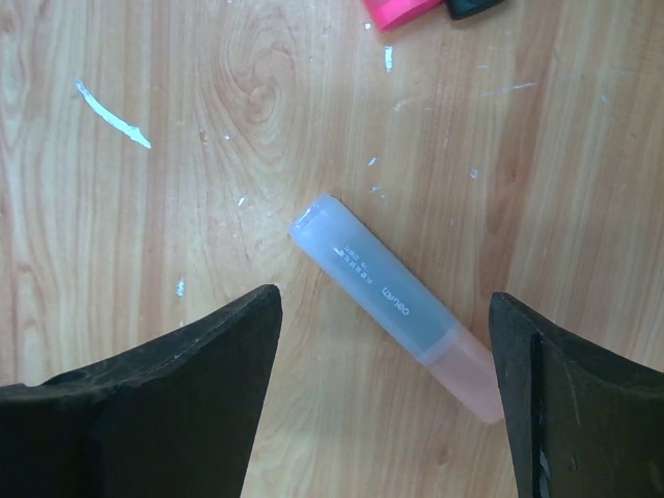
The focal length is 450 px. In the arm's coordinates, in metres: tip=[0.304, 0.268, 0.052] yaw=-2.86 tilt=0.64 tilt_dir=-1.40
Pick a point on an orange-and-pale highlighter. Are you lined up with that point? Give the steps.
Orange-and-pale highlighter: at (329, 232)
Spot straight below the gripper: (380, 279)
Offset right in the picture ≈ -0.019 m
Offset up in the picture ≈ 0.018 m
Picture right, in the arm's axes = (cos(yaw), sin(yaw)) = (cos(-2.86), sin(-2.86)) = (-0.961, -0.278)
Picture up, in the arm's axes = (-sin(yaw), cos(yaw)) = (0.278, -0.961)
Move = offset right × picture right + offset up × picture up = -0.019 × (-0.961, -0.278) + 0.018 × (0.278, -0.961) = (0.023, -0.012) m
Goal = tip + move = (0.304, 0.268) + (0.023, -0.012) = (0.327, 0.256) m
Length of the move = √(0.023² + (-0.012)²) = 0.026 m
Lined up (within 0.02 m)? 0.026 ≥ 0.02, so no
